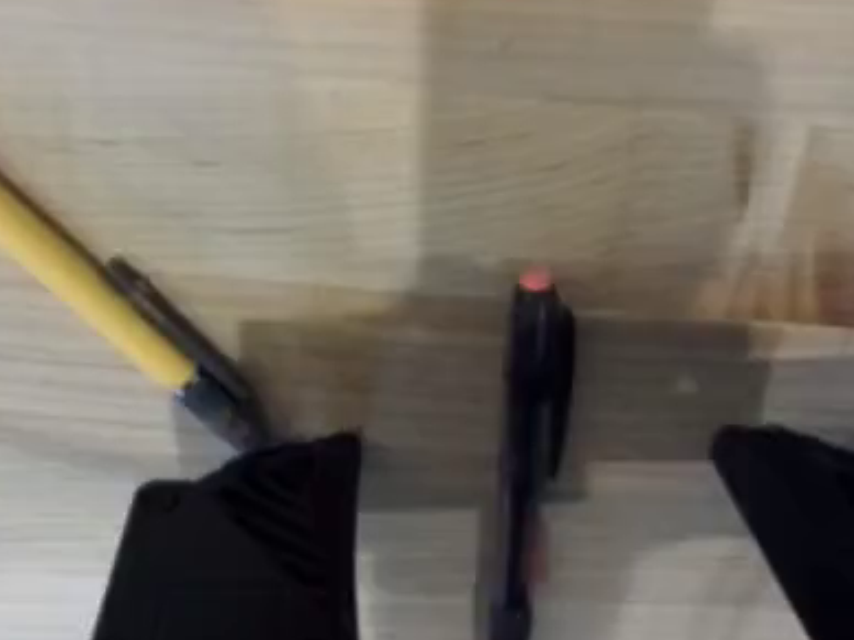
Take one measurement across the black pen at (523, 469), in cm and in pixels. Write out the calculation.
Actual size: about 1.4 cm
Edges: (500, 468), (555, 471)
Size in pixels = sqrt((555 - 500)^2 + (471 - 468)^2) = 55 px
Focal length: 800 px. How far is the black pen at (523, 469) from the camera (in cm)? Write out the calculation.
Distance = focal length * actual size / size in pixels = 800 * 1.4 / 55 = 20.4 cm
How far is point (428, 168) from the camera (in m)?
0.17
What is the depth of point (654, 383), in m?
0.20
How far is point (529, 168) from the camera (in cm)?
17.5
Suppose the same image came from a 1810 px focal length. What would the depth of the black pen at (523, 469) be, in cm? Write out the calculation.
Distance = focal length * actual size / size in pixels = 1810 * 1.4 / 55 = 46.1 cm
